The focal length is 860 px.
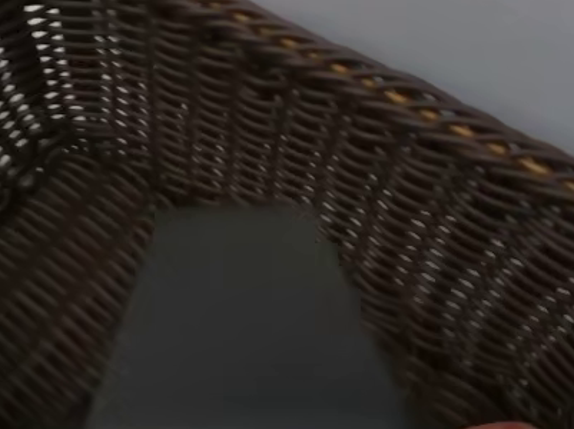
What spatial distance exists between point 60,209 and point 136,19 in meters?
0.09

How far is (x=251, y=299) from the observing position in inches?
4.27

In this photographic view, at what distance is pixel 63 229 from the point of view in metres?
0.34

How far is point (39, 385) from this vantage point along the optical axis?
30.9 cm

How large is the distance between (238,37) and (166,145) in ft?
0.24

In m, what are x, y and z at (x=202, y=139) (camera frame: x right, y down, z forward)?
(-0.032, -0.028, 0.324)

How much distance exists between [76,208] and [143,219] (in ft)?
0.09

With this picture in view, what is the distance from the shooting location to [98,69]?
0.33m

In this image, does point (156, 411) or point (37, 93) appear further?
point (37, 93)

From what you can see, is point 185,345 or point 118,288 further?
point 118,288

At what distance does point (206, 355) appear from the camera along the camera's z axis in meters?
0.10

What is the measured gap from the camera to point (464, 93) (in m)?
0.31

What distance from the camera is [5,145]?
1.105 feet

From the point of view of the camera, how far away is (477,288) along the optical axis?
28.7cm

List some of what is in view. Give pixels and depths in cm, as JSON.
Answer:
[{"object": "dark blurred block", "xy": [246, 363], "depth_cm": 9.3}]

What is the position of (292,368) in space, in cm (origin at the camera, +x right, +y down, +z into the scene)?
(0.1, 1.7, 9.3)

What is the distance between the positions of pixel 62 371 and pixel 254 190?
97 millimetres

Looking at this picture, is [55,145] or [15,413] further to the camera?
[55,145]
